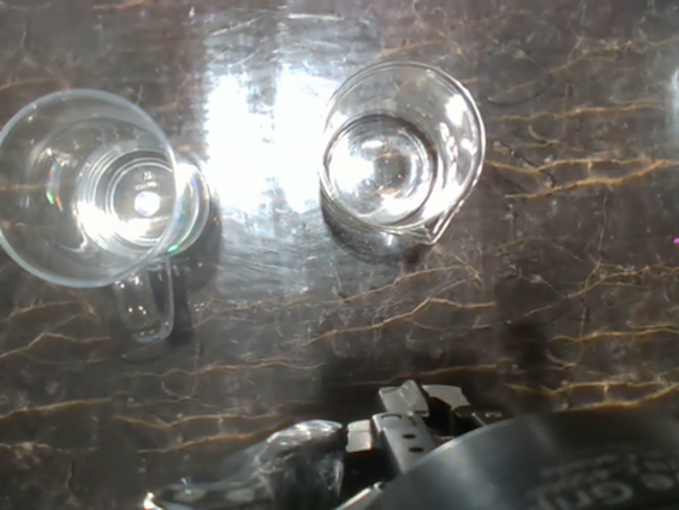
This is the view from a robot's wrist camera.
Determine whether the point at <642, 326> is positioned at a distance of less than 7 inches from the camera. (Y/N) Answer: N
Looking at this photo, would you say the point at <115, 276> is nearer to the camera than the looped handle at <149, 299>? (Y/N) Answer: Y
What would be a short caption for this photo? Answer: Clear vessels on a dark veined surface
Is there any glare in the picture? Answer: Yes, bright white glare reflects off the shiny surface near the top.
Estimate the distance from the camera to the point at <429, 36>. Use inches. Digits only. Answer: 16.7
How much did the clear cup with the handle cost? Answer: I can't tell its price from the photo.
